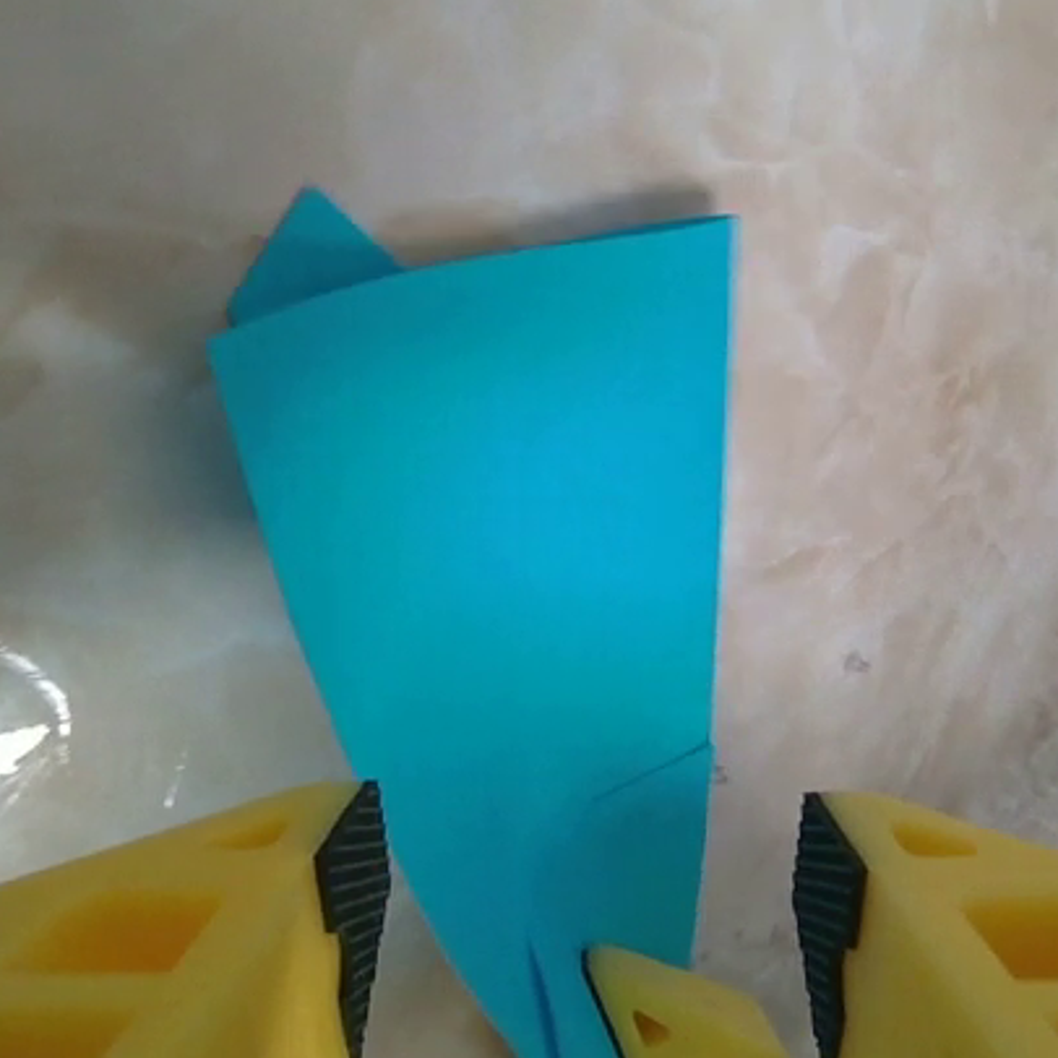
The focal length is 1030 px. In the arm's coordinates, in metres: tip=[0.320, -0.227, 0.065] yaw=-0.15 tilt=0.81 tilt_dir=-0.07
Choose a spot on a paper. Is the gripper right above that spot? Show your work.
Paper: pixel (483, 439)
Spot straight below the gripper: (296, 629)
Error right in the image ≈ 0.029 m
Error up in the image ≈ 0.017 m
Image right, in the arm's axes = (cos(yaw), sin(yaw)) = (cos(-0.15), sin(-0.15)) = (0.989, -0.149)
Image up, in the arm's axes = (-sin(yaw), cos(yaw)) = (0.149, 0.989)
Move = error right × image right + error up × image up = 0.029 × (0.989, -0.149) + 0.017 × (0.149, 0.989) = (0.031, 0.012) m
New position = tip + move = (0.320, -0.227) + (0.031, 0.012) = (0.351, -0.215) m
Length of the move = √(0.031² + 0.012²) = 0.033 m
Lined up (within 0.02 m)? 0.033 ≥ 0.02, so no
